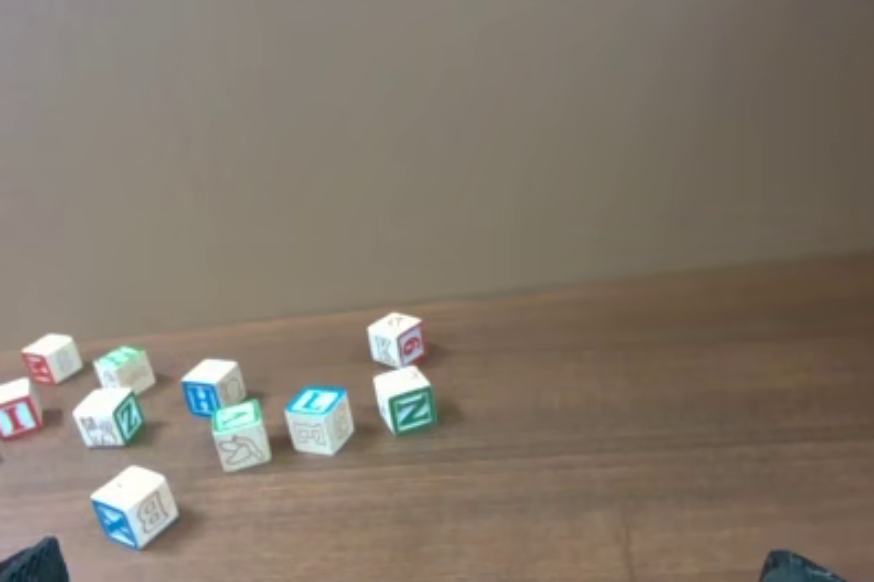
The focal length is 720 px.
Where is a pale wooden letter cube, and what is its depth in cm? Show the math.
Position in the image: (51, 356)
Endpoints: (29, 370), (77, 347)
Size in pixels = √((77 − 29)² + (370 − 347)²) = 53 px
Actual size ≈ 4.2 cm
Distance = focal length × actual size ÷ size in pixels = 720 × 4.2 ÷ 53 = 57.1 cm
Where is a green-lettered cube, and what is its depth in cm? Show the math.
Position in the image: (400, 386)
Endpoints: (398, 371), (413, 431)
Size in pixels = √((413 − 398)² + (431 − 371)²) = 62 px
Actual size ≈ 3.9 cm
Distance = focal length × actual size ÷ size in pixels = 720 × 3.9 ÷ 62 = 45.3 cm
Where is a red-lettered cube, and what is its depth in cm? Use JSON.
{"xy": [12, 402], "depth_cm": 51.8}
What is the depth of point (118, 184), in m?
0.608
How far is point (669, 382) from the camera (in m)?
0.464
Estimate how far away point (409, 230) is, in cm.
61.4
